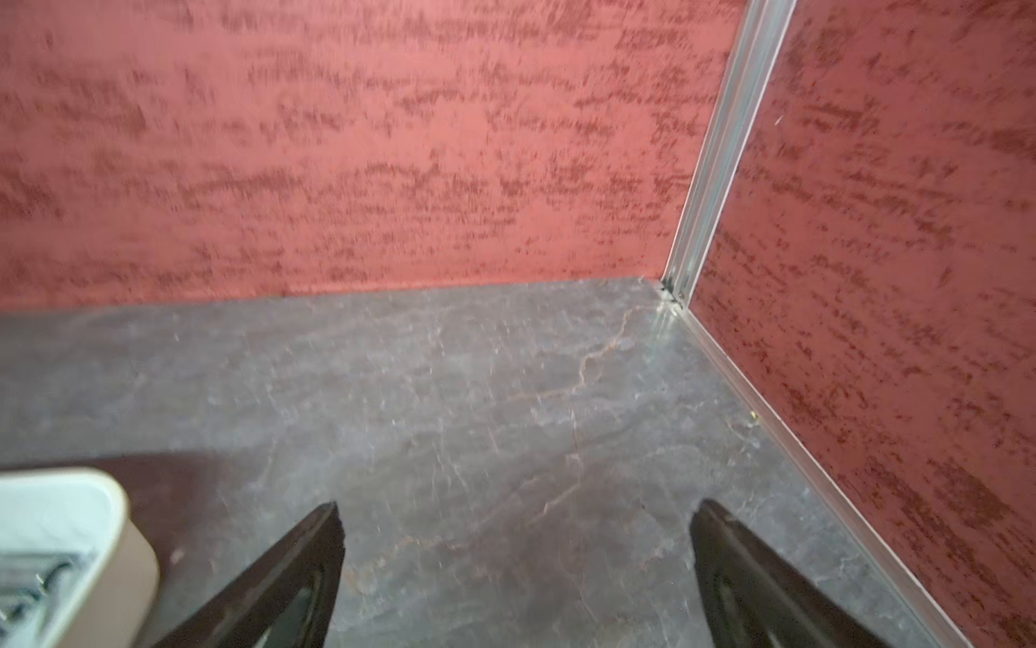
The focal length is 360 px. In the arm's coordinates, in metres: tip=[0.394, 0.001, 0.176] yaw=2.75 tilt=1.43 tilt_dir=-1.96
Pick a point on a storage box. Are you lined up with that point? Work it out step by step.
Storage box: at (121, 538)
Going straight down, the gripper lands: below the picture
Gap right in the picture ~ -0.208 m
Gap up in the picture ~ 0.044 m
Picture right, in the arm's axes = (cos(yaw), sin(yaw)) = (cos(2.75), sin(2.75)) = (-0.924, 0.382)
Picture up, in the arm's axes = (-sin(yaw), cos(yaw)) = (-0.382, -0.924)
Move = gap right * picture right + gap up * picture up = -0.208 * (-0.924, 0.382) + 0.044 * (-0.382, -0.924) = (0.175, -0.120) m
Goal = tip + move = (0.394, 0.001) + (0.175, -0.120) = (0.569, -0.119) m
Length of the move = sqrt(0.175**2 + (-0.120)**2) = 0.212 m
Lined up (within 0.02 m)? 0.212 >= 0.02, so no
